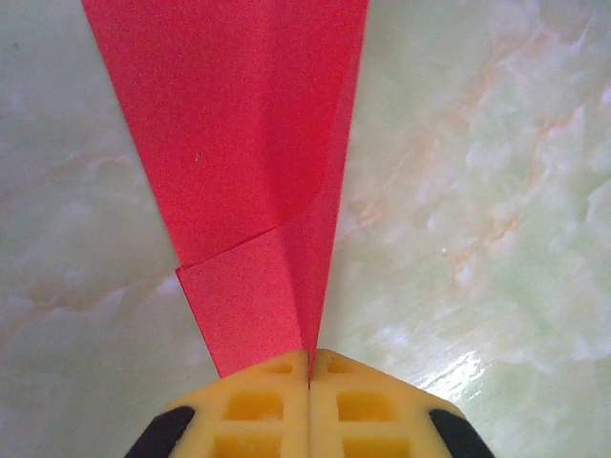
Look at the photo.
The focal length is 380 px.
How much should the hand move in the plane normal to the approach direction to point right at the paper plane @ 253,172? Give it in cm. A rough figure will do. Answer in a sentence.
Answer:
To center the paper plane @ 253,172 on the tool axis, the gripper moves 2 cm left and 3 cm up.
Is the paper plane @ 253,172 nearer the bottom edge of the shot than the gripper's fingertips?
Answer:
No.
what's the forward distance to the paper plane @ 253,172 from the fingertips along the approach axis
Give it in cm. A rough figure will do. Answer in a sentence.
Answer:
The gripper's remaining advance to be level with the paper plane @ 253,172 is 4 cm.
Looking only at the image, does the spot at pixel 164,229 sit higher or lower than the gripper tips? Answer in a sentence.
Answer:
In the image, the spot at pixel 164,229 appears higher than the gripper tips.
